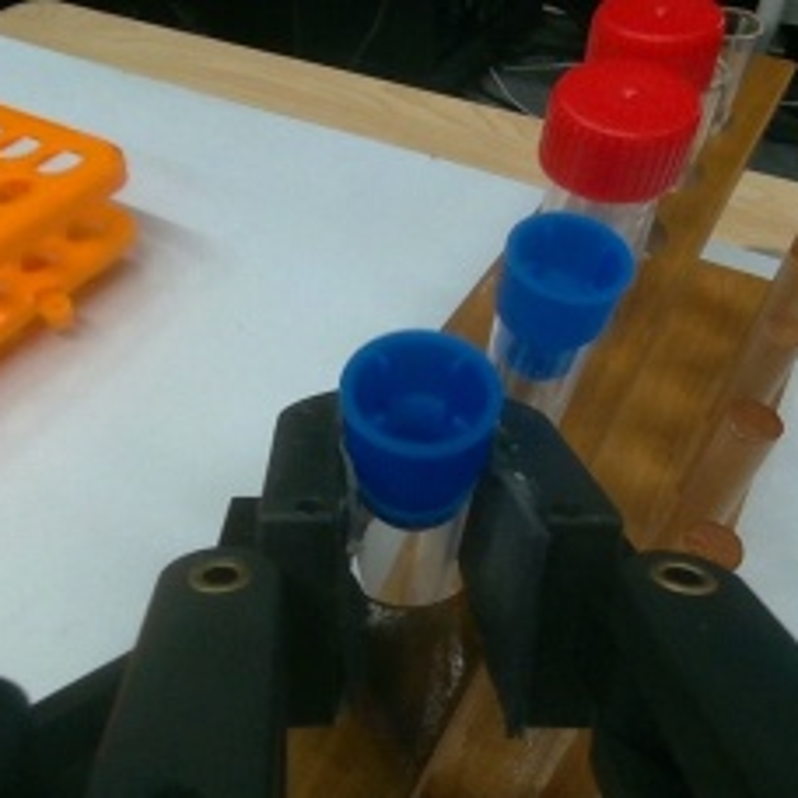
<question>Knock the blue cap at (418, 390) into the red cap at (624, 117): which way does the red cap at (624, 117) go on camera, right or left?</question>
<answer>Right</answer>
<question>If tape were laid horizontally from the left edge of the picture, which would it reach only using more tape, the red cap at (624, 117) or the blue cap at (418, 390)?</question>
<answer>The red cap</answer>
